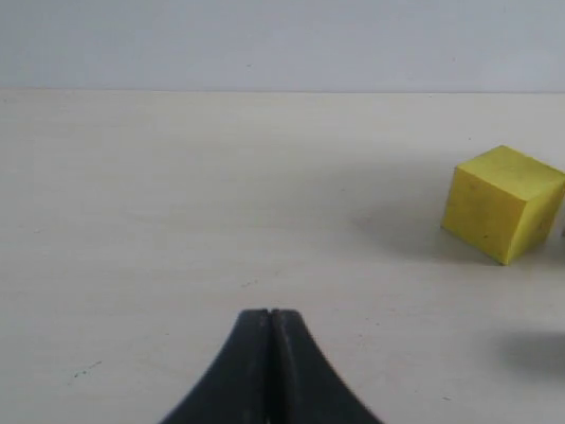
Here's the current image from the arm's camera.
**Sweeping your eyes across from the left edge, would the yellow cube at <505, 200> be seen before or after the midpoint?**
after

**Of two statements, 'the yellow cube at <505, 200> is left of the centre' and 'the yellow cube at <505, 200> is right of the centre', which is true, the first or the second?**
the second

